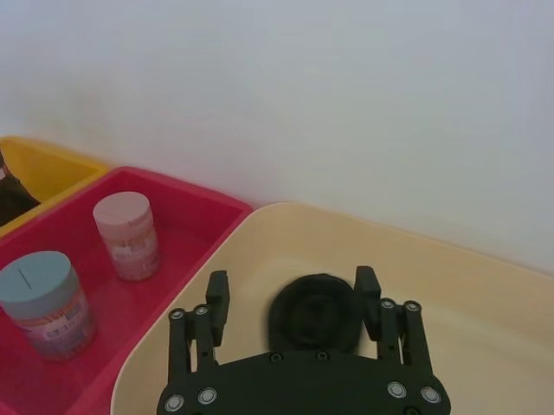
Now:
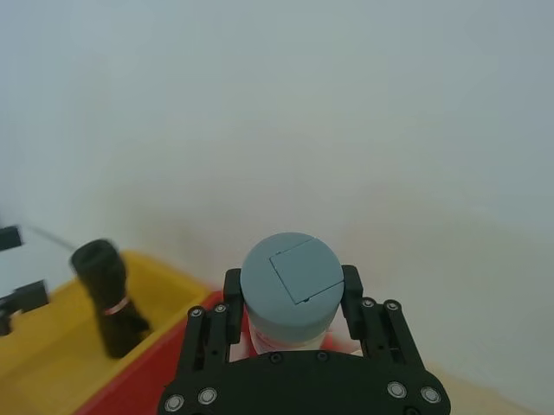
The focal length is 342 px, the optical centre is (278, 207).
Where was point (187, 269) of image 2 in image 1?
[86, 150]
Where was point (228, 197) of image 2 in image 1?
[117, 42]
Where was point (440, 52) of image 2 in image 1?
out of view
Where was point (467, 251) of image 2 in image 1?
[374, 53]
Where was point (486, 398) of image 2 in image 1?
[395, 230]
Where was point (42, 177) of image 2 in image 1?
out of view
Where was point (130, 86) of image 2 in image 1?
out of view
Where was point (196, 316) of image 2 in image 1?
on the gripper
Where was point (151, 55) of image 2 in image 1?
out of view
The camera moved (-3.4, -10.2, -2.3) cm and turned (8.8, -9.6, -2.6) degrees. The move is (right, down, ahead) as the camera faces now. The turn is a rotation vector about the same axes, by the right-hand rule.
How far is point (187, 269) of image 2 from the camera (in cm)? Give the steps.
Same point in image 1: (86, 150)
Lens distortion: small
With the camera's turn undone = (86, 150) rotated by (-8.8, 9.6, 2.6) degrees = (159, 199)
Shift in y = 199 − 269 = -70 px
Pixels from centre = 199 − 207 = -8 px
Depth = (focal length × move down − pixels from centre × move ahead) / shift = (342 × (-10.2) − (-8) × (-2.3)) / (-70) = (-3488.4 − 18.4) / (-70) = -3506.8 / (-70) = 50.1 cm
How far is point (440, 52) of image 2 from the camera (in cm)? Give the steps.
Same point in image 1: out of view, so can't triangulate
Depth by eye ≈ 21.2 cm
